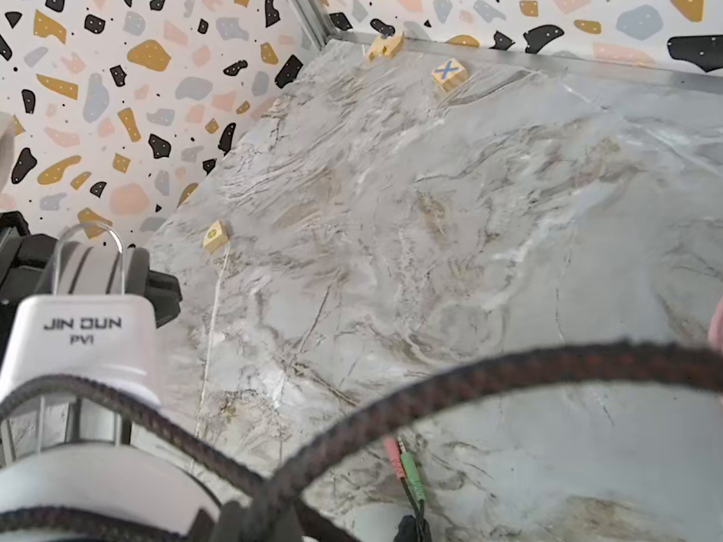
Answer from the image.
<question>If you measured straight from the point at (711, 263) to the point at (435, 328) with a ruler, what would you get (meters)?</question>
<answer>0.188 m.</answer>
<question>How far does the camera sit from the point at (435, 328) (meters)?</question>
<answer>0.459 m.</answer>
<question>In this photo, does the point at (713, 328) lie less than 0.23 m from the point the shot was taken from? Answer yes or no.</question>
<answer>No.</answer>
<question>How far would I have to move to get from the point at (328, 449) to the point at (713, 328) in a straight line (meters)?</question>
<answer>0.365 m.</answer>
